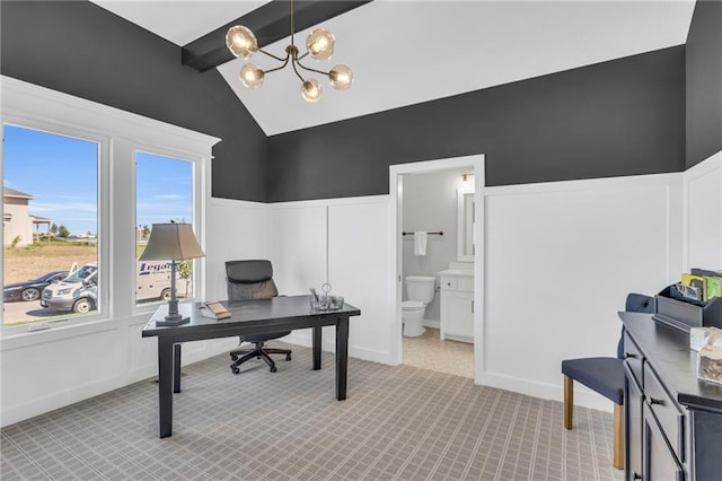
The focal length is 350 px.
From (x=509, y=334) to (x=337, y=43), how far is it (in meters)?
3.10

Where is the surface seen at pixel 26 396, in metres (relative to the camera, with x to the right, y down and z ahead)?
(-2.49, 1.16, 2.63)

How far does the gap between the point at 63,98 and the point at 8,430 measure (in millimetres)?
2477

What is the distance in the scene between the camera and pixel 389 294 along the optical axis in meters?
3.87

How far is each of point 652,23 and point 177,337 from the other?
12.9 feet

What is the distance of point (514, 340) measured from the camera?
10.4ft

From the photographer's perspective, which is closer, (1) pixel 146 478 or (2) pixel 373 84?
(1) pixel 146 478

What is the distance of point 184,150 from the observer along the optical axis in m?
3.77

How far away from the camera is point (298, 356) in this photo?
409 cm

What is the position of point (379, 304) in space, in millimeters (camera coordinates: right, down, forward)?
(208, 713, 3953)

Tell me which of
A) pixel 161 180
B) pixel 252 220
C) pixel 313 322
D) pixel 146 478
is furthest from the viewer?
pixel 252 220

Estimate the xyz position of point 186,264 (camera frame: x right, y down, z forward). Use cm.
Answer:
(-191, 27, 388)

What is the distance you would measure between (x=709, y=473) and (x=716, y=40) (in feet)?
7.18

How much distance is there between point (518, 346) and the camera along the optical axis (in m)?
3.15

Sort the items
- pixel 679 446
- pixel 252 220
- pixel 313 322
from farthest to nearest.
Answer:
pixel 252 220 → pixel 313 322 → pixel 679 446

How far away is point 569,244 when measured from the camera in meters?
2.91

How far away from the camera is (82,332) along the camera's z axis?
2951mm

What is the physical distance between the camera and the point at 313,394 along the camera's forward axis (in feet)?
10.1

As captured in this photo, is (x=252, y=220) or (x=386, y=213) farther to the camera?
(x=252, y=220)

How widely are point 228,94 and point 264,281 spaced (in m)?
2.29

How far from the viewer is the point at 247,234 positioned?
4543 mm

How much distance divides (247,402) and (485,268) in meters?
2.39

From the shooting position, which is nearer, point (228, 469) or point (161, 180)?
point (228, 469)
